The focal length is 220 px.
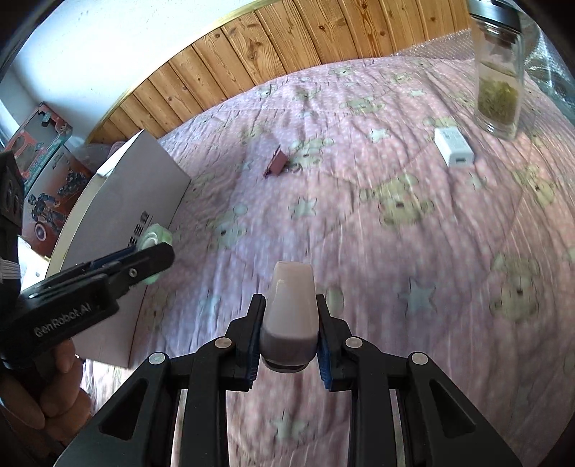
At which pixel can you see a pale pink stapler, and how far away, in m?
(291, 302), 0.097 m

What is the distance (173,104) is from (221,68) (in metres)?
0.204

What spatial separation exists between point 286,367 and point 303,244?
11.2cm

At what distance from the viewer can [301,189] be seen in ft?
0.715

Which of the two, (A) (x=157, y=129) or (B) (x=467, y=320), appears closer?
(B) (x=467, y=320)

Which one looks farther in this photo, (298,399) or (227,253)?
(227,253)

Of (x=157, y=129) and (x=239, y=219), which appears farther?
(x=157, y=129)

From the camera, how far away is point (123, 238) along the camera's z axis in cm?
21.3

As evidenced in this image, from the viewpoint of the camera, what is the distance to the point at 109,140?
0.610 m

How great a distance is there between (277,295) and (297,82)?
0.462m

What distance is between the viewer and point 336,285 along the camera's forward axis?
15.7 centimetres

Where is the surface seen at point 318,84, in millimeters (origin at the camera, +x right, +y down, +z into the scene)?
(60, -309, 345)

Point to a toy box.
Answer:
[40, 158]

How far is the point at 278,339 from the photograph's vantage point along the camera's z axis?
8.1 cm

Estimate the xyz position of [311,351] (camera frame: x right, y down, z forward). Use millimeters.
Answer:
(10, 44, 84)

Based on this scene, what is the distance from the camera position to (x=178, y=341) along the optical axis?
185 millimetres

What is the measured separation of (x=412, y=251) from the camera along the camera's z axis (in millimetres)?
145

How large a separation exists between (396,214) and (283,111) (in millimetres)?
279

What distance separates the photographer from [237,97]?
1.531ft
